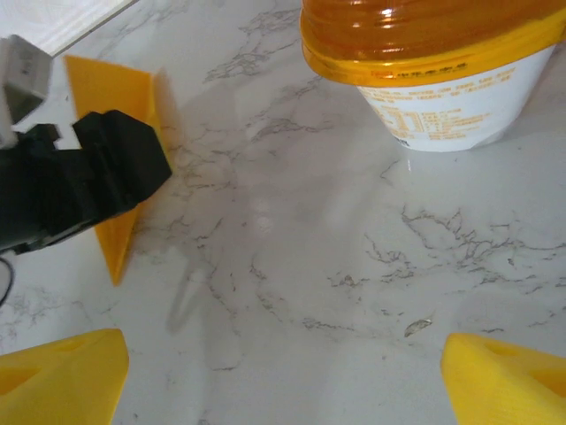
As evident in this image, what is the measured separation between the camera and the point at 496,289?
16.4 centimetres

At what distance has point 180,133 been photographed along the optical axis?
1.001ft

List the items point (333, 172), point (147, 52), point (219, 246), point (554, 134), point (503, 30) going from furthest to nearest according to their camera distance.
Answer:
point (147, 52)
point (219, 246)
point (333, 172)
point (554, 134)
point (503, 30)

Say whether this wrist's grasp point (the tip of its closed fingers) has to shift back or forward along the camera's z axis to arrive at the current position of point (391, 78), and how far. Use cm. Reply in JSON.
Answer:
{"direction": "forward", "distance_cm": 2.3}

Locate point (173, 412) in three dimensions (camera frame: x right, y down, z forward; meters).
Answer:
(-0.072, 0.130, 0.228)

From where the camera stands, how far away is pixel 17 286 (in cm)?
35.9

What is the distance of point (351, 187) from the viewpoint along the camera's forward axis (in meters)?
0.21

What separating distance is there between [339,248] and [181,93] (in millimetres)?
216

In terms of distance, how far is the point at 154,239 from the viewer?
0.28 metres

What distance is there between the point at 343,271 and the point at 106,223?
199mm

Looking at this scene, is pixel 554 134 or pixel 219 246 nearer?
pixel 554 134

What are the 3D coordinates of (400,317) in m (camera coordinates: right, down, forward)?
(0.061, 0.053, 0.180)

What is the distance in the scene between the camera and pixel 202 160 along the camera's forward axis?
28.2cm

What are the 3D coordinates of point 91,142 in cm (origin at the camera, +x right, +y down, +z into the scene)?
(-11.7, -4.5, 21.2)

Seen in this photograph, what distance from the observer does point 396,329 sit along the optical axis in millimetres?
179

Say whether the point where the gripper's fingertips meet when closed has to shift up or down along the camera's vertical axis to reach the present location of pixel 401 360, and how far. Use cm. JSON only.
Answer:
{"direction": "down", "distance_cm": 3.7}

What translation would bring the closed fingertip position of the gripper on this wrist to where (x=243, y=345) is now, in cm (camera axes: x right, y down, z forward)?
(-2.5, 4.6, 12.5)

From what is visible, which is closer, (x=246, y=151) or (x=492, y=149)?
(x=492, y=149)

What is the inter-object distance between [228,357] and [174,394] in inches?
1.95

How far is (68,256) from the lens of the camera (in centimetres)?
33.2

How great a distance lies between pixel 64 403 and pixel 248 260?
0.545 feet

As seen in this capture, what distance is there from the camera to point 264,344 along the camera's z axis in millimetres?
212

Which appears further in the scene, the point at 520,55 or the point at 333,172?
the point at 333,172

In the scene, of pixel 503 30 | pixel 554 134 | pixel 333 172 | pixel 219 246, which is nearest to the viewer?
pixel 503 30

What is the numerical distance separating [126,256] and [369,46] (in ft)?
0.84

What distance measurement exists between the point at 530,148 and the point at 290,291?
150 millimetres

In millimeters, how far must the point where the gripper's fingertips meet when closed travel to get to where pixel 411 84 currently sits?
93
